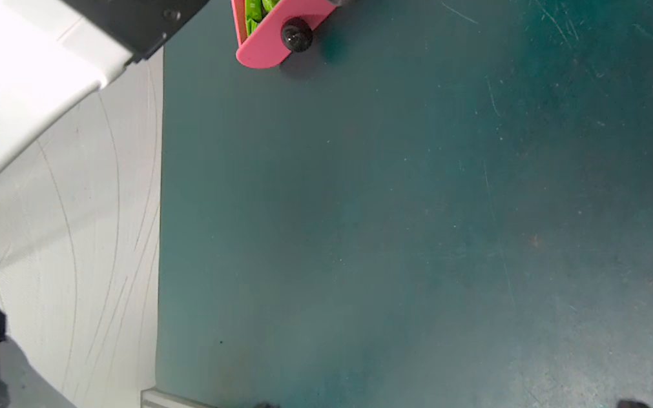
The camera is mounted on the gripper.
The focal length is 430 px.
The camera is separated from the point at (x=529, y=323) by 10 in.
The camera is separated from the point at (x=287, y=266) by 19 in.
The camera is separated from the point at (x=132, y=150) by 35 in.
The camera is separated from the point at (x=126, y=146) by 34 in.
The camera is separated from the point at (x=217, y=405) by 24 in.
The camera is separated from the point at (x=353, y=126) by 16 in.
